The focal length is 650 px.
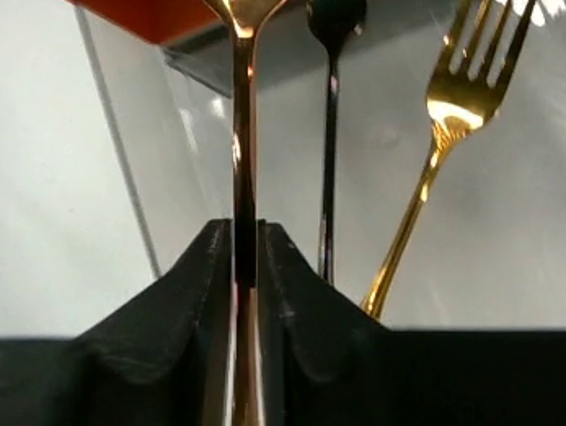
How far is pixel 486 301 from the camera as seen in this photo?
305 millimetres

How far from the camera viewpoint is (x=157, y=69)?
0.370 m

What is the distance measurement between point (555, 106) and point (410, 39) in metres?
0.076

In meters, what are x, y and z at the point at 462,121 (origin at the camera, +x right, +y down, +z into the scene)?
(0.064, -0.033, 0.233)

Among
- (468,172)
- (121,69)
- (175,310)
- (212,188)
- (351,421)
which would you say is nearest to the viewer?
(351,421)

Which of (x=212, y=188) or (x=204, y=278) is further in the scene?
(x=212, y=188)

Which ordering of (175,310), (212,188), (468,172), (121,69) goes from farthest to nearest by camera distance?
(121,69) → (212,188) → (468,172) → (175,310)

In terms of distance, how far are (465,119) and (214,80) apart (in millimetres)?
135

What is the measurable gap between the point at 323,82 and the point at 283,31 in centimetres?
3.4

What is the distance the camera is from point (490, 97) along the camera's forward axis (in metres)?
0.230

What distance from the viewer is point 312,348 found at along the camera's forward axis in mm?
76

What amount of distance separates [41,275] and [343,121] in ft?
0.662

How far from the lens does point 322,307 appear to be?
0.308ft

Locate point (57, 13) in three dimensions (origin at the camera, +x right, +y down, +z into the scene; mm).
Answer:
(-145, -128, 396)

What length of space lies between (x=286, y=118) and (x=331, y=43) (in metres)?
0.093

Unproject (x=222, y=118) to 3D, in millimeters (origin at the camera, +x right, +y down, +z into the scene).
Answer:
(-34, -53, 354)

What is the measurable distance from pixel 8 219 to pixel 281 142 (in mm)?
183

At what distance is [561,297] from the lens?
296 millimetres

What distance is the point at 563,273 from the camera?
29.6cm

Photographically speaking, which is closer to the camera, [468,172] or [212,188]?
[468,172]

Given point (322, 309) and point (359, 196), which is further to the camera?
point (359, 196)

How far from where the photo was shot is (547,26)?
303 mm

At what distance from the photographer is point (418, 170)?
0.318m
